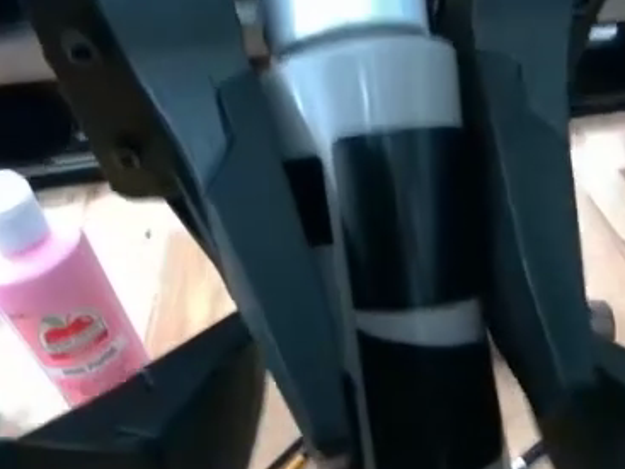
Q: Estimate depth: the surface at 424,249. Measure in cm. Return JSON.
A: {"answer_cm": 7.6}
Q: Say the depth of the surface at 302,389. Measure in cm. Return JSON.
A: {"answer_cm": 6.3}
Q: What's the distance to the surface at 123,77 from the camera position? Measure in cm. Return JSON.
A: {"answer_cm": 9.4}
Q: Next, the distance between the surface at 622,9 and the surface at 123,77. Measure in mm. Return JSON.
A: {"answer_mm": 106}
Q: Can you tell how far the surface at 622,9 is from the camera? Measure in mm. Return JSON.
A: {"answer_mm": 119}
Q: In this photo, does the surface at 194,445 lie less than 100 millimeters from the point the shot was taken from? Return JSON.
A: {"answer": true}
